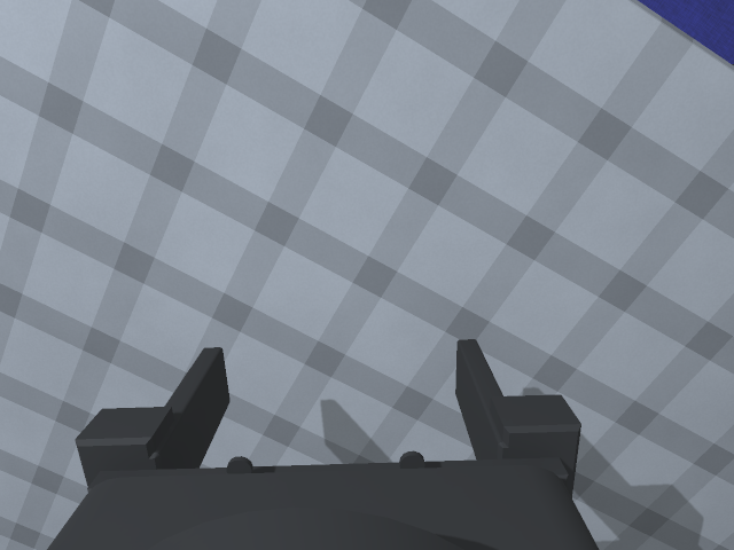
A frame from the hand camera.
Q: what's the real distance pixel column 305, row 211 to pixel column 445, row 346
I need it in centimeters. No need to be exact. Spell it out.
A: Seven centimetres
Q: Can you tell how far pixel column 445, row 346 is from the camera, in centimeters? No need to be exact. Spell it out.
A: Eighteen centimetres
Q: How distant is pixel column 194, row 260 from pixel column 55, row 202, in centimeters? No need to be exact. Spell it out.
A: Five centimetres
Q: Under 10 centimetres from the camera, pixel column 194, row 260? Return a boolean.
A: False
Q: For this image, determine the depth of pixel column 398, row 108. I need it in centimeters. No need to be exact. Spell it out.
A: Fifteen centimetres
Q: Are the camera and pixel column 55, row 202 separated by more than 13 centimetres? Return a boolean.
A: True
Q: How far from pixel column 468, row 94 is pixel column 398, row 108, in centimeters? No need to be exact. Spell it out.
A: Two centimetres
